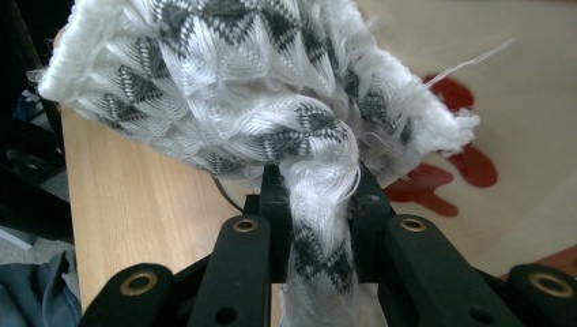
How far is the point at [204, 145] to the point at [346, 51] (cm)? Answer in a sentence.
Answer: They're about 5.3 centimetres apart.
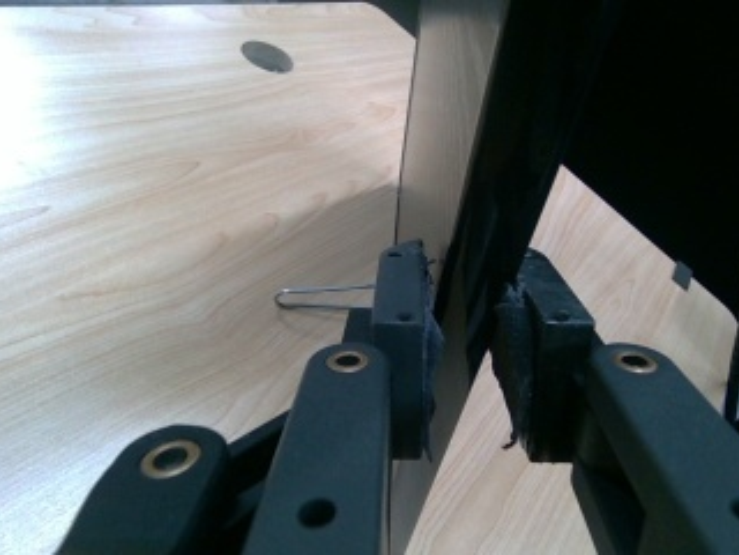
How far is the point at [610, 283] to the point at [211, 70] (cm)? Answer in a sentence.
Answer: They're about 40.7 centimetres apart.
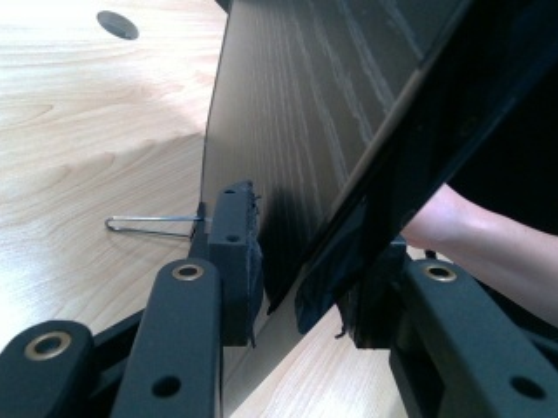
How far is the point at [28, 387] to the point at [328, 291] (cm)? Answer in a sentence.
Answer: They're about 5.2 centimetres apart.
